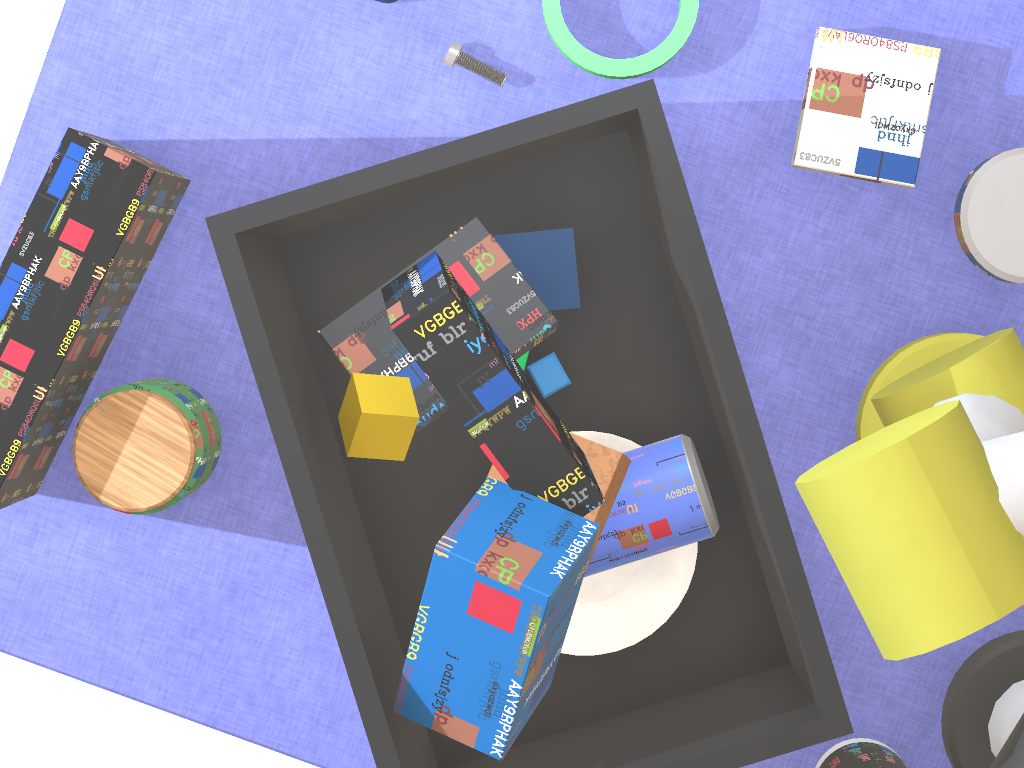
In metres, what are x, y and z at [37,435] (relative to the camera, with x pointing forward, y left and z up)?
(1.641, 0.283, -0.031)

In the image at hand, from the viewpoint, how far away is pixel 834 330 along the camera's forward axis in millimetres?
1743

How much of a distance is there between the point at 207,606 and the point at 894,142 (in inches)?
20.60

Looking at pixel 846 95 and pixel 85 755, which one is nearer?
pixel 846 95

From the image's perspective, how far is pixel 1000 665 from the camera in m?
1.72

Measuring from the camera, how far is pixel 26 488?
1.70 m

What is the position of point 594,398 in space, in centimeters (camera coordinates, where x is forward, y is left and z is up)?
(174.4, -5.2, -0.9)

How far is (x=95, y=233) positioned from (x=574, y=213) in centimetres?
31.7

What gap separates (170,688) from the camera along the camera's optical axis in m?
1.76

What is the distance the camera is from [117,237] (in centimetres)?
159.4

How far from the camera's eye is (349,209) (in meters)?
1.66

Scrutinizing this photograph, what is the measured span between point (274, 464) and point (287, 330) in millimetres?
131

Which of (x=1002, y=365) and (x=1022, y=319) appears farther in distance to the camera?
(x=1022, y=319)

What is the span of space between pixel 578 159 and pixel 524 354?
5.13 inches

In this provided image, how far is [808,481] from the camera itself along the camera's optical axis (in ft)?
4.55

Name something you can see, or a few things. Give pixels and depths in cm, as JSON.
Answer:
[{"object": "jar", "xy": [146, 445], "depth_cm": 163.6}, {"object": "block", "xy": [548, 375], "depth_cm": 173.4}]

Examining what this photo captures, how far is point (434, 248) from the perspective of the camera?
1676 millimetres

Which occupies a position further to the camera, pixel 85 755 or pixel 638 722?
pixel 85 755
